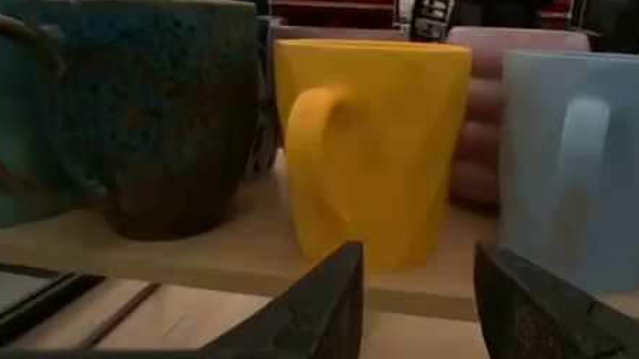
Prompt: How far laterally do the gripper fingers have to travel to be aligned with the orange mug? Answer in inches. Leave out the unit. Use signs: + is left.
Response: 0.6

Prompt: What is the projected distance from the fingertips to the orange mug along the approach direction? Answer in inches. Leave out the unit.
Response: 3.4

